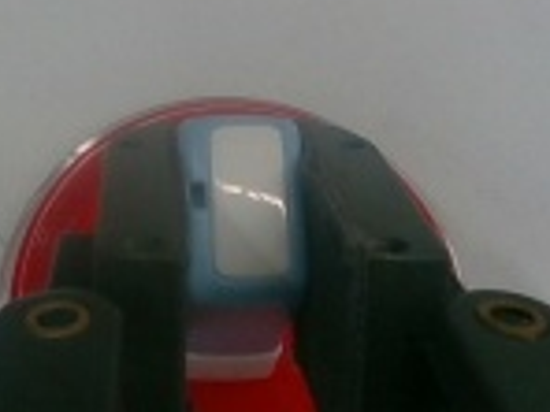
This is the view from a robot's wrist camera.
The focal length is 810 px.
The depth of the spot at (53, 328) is 7 centimetres.
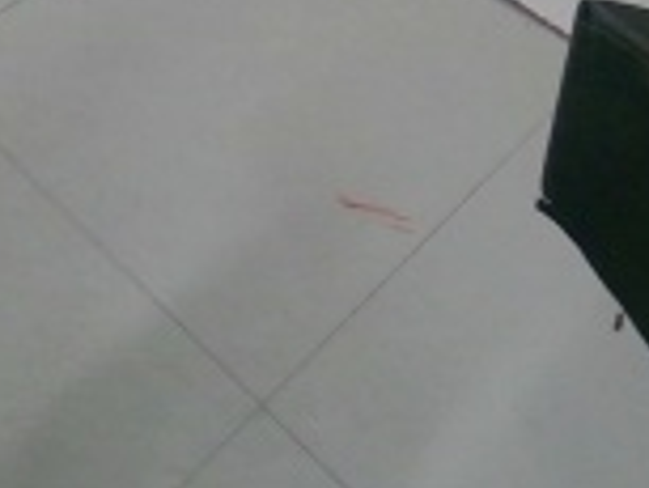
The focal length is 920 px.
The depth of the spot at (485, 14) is 20 centimetres.
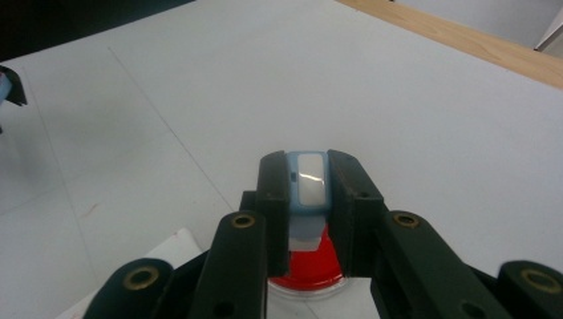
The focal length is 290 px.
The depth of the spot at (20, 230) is 20 centimetres.
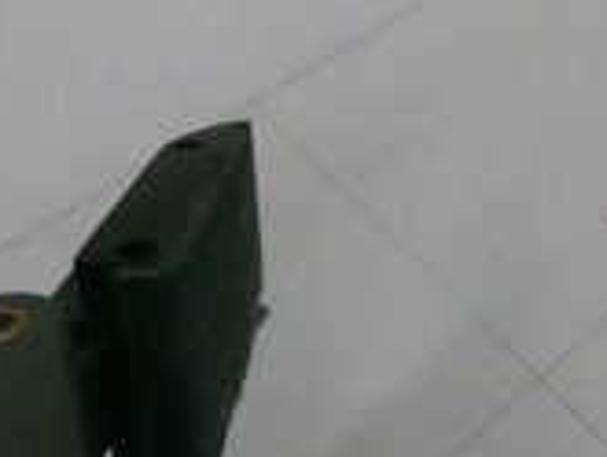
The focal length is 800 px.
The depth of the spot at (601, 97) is 18 centimetres.
